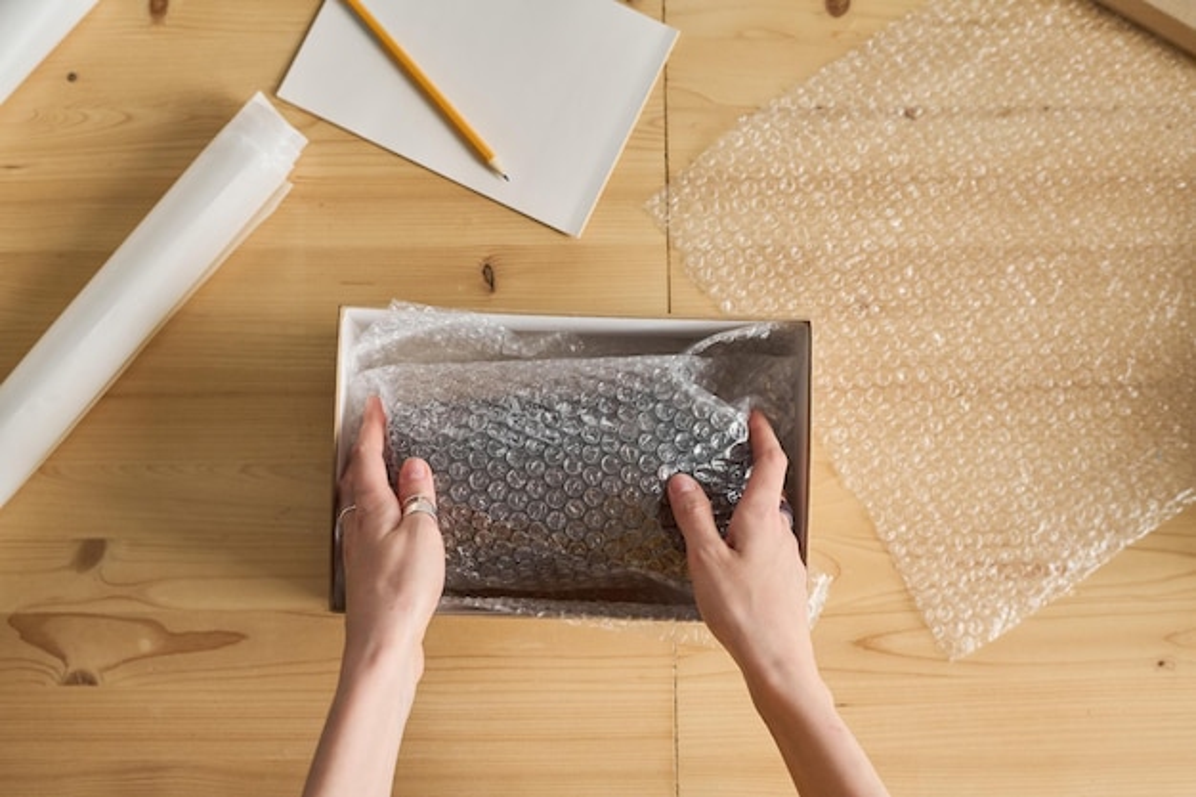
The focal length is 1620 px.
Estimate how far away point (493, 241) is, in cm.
109.6
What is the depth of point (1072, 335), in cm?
109.4
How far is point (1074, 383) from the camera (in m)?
1.089
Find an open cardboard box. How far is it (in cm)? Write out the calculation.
Location: (612, 335)
Opposite edges: (337, 392), (807, 385)
Size in the image = √((807 - 337)² + (392 - 385)²) = 470 px
Actual size ≈ 29.5 cm
Distance from the camera = focal length × actual size / size in the image = 1620 × 29.5 / 470 = 101.7 cm
